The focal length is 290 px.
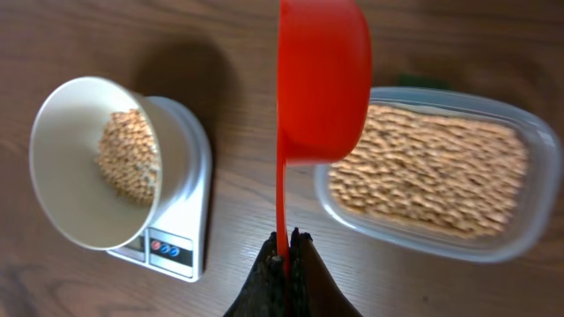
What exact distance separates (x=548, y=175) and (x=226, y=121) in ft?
0.953

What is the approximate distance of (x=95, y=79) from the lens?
0.857 feet

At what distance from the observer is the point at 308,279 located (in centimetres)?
6.7

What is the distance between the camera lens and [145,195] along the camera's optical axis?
329mm

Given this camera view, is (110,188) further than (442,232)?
Yes

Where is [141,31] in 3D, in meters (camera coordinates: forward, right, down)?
(0.363, -0.176, -0.161)

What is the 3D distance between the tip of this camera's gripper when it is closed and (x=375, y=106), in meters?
0.178

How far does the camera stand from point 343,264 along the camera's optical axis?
31.1 centimetres

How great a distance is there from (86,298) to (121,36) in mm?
394

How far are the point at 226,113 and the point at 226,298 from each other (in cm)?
23.2

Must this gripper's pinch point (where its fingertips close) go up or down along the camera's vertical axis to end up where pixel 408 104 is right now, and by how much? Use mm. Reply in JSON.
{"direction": "up", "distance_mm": 76}

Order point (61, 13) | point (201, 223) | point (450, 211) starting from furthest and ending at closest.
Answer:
point (61, 13) → point (201, 223) → point (450, 211)

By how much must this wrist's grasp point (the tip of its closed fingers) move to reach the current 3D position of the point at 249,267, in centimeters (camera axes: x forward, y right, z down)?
(25.1, -3.5, 9.9)

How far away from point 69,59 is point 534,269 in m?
0.602

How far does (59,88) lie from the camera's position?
273 millimetres

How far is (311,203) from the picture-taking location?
1.036 ft

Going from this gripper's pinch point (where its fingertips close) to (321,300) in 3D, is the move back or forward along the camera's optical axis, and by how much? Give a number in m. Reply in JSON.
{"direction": "back", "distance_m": 0.035}

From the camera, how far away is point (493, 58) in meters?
0.254

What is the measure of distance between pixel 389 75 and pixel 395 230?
0.491ft

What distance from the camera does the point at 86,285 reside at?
43.4 cm

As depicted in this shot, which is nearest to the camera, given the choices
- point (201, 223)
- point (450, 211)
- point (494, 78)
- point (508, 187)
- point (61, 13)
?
point (508, 187)

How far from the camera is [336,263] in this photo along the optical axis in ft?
1.029

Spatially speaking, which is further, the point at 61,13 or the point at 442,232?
the point at 61,13

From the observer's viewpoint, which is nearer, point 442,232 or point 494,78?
point 442,232

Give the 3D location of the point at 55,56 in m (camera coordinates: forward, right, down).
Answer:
(0.411, -0.326, -0.146)

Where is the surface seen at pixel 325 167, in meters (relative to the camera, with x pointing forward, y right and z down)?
(0.237, 0.038, 0.009)

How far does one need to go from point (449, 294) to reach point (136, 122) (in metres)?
0.376
